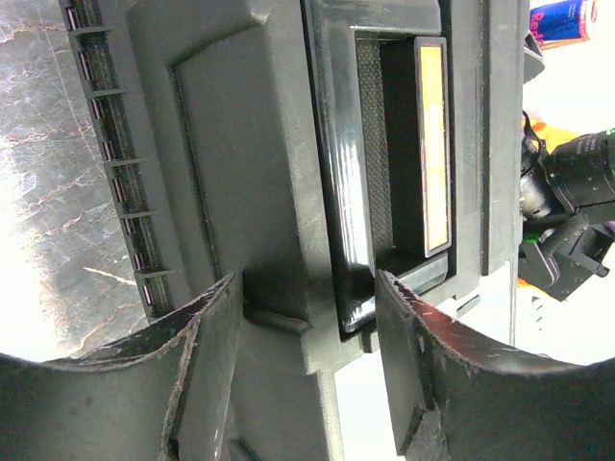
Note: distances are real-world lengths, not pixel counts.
I'd like to know the distance between point <578, 314> and point <193, 218>. A rough figure will do. 0.88 m
What is the Euclidean distance between point <370, 262> and point <100, 313>? A rough figure will do. 0.23 m
So how far away from us is point <370, 262> in this picture? A rough figure will do. 0.15 m
What's the z-distance of point <100, 313> from the camera? A rough figure will do. 0.28 m
